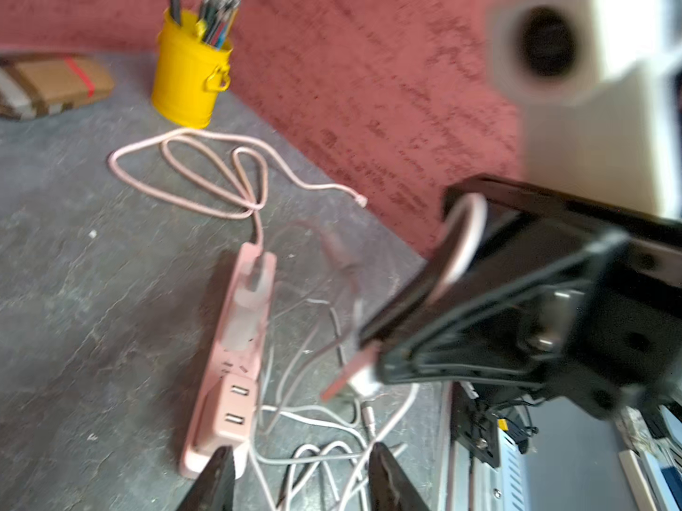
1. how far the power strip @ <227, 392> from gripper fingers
~12.5 centimeters.
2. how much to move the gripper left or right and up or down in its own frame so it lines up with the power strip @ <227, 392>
Left by 4.8 centimeters / down by 6.8 centimeters.
